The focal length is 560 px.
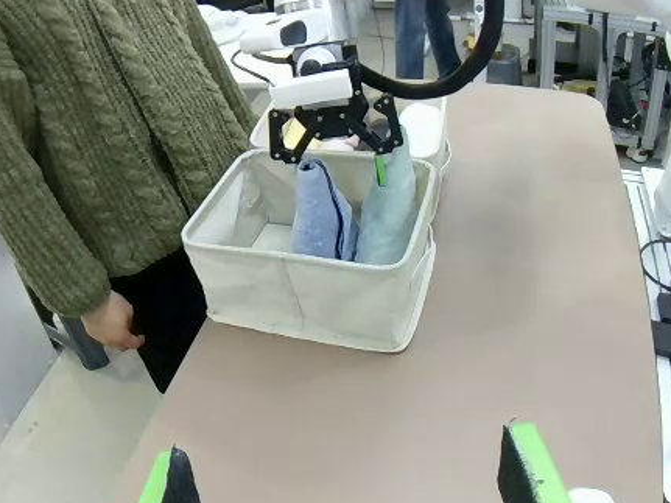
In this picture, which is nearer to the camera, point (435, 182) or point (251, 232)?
point (435, 182)

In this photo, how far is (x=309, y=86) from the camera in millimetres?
506

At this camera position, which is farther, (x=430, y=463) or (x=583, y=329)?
(x=583, y=329)

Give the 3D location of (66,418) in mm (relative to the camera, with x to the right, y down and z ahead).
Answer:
(-893, 550, 1674)

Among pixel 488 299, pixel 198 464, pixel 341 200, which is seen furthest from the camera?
pixel 488 299

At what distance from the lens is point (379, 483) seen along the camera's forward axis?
555 millimetres

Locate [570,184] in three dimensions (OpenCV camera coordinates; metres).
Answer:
(0.402, -0.117, 0.906)

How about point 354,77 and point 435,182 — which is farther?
point 435,182

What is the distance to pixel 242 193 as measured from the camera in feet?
2.623

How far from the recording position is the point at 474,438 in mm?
584

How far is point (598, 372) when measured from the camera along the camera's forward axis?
0.626 m

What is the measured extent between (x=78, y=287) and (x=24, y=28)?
1.055ft

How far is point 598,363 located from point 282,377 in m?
0.392

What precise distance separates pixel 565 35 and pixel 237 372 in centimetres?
300.3

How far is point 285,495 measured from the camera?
1.810 ft

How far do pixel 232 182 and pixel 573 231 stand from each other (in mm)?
514

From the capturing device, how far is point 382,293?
2.045 ft

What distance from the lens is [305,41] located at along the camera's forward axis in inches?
20.91

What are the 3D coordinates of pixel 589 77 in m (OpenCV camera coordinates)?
(1.467, -1.011, 2.933)

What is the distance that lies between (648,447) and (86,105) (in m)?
0.777

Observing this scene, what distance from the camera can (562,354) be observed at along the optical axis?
2.145 feet

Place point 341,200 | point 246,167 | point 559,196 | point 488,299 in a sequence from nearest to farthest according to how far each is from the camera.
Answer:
1. point 341,200
2. point 488,299
3. point 246,167
4. point 559,196

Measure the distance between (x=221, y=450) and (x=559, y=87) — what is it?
277.8 cm
